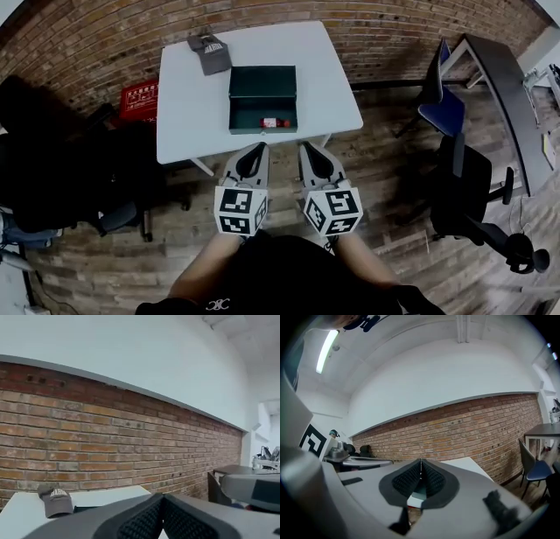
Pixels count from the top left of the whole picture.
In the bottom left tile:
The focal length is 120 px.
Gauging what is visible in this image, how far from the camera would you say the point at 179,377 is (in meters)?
0.957

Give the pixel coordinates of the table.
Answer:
(14, 519)

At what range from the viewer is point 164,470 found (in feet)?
3.326

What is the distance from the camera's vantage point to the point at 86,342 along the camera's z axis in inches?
24.12

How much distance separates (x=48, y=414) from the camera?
642mm

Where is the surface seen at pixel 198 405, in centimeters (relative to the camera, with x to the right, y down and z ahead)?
(54.6, -21.2, 107.4)

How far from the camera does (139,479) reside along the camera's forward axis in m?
0.895

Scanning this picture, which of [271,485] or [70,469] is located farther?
[70,469]

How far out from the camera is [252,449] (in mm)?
1970

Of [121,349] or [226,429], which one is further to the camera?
[226,429]

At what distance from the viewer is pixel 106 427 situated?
31.51 inches

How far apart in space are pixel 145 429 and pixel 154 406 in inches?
8.08

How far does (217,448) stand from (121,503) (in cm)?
177.4

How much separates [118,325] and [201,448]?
54.41 inches

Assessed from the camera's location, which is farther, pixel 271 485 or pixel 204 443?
pixel 204 443

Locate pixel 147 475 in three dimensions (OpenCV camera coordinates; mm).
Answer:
(48, 375, 928)

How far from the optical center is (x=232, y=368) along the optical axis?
1.660 meters

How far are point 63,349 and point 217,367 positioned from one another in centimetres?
162.7
